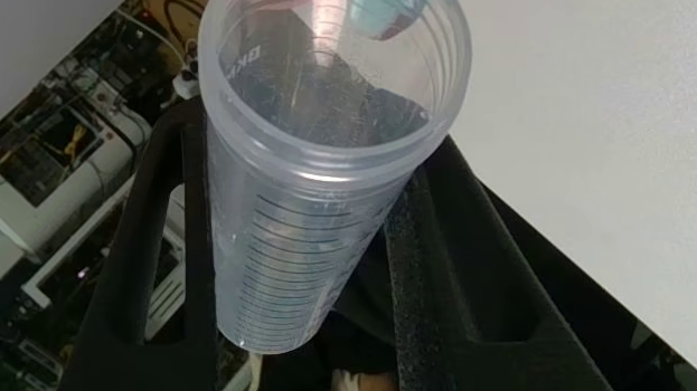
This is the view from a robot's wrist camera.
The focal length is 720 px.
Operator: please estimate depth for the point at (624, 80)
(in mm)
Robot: 269 mm
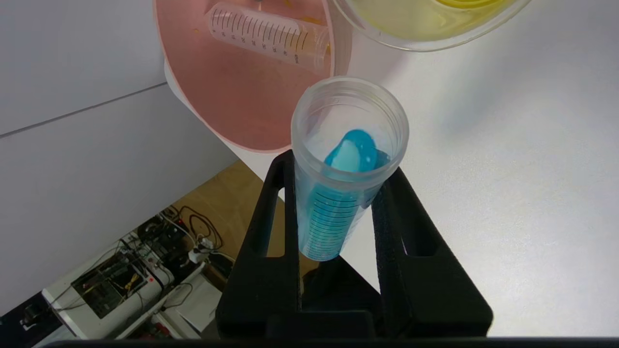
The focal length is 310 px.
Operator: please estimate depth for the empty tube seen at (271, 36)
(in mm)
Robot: 212 mm
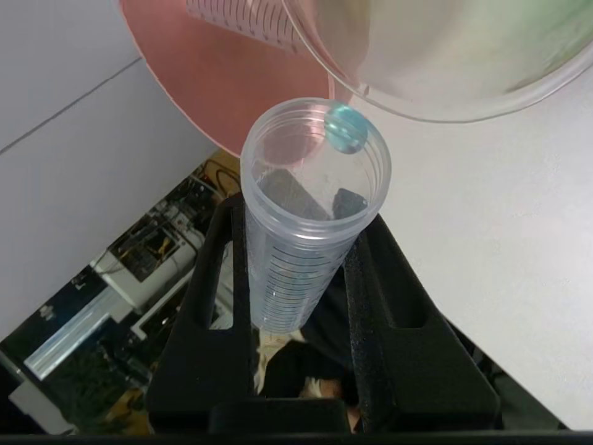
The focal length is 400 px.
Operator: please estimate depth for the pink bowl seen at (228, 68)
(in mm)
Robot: 262 mm
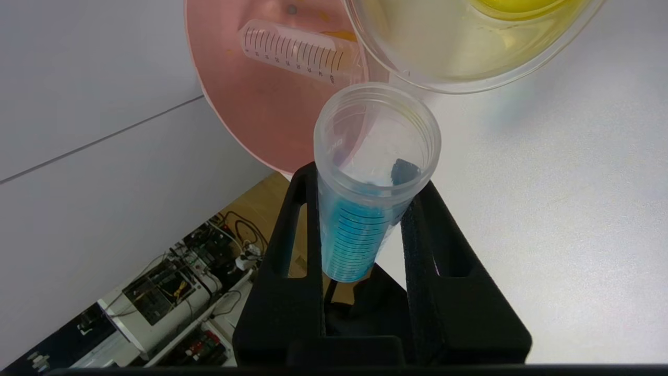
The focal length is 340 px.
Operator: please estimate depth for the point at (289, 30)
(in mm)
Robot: 226 mm
